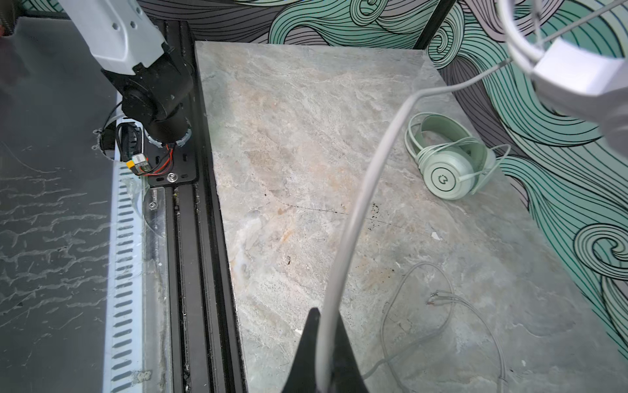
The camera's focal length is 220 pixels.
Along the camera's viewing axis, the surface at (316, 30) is 647 millimeters out.
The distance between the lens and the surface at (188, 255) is 336 millimeters.
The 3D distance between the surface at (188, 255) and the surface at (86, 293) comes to 118 millimeters.
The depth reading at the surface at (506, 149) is 610 millimeters.
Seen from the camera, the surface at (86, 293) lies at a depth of 287 millimeters.
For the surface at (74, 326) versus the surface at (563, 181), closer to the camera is the surface at (74, 326).
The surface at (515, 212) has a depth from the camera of 554 millimeters.
